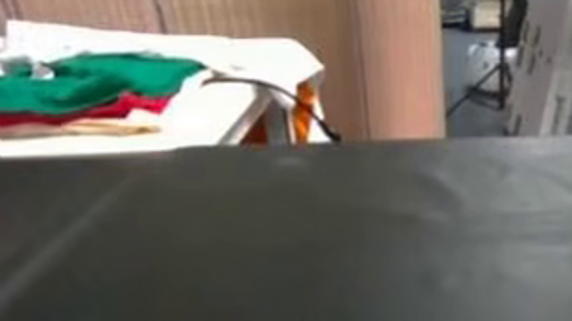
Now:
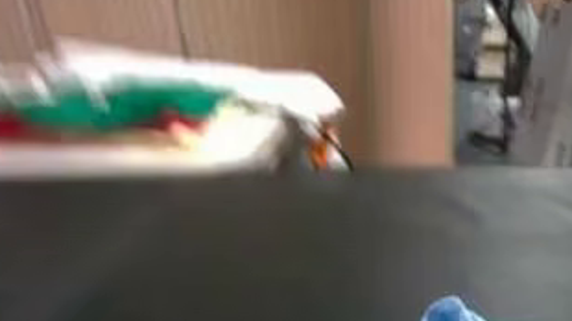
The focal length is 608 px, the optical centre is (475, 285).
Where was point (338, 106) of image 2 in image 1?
[319, 69]
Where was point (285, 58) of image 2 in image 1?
[265, 20]
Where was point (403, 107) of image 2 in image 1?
[392, 67]
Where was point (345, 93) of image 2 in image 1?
[329, 54]
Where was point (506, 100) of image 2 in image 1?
[503, 51]
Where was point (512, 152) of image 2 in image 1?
[509, 106]
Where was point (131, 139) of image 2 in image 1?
[88, 123]
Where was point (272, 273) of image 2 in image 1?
[225, 276]
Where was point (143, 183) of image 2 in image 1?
[96, 173]
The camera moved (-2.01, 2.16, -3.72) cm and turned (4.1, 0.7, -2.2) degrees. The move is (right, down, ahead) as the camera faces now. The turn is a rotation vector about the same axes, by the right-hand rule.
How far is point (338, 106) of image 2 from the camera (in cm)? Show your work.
Match in image 1: (319, 69)
Lens distortion: small
With the camera's turn undone = (319, 69) rotated by (-4.1, -0.7, 2.2) degrees = (322, 110)
Parallax in x = 322 − 338 = -16 px
Pixels from centre = 322 − 475 = -153 px
Depth = (focal length × move right − pixels from centre × move ahead) ÷ parallax = (608 × (-2.01) − (-153) × (-3.72)) ÷ (-16) = (-1222.08 − 569.16) ÷ (-16) = -1791.24 ÷ (-16) = 112.0 cm
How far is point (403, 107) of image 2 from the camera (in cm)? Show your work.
Match in image 1: (392, 67)
Lens distortion: small
With the camera's turn undone = (392, 67) rotated by (-4.1, -0.7, 2.2) degrees = (394, 112)
Parallax in x = 394 − 403 = -9 px, too small to triangulate
Estimated depth ≈ 166.4 cm
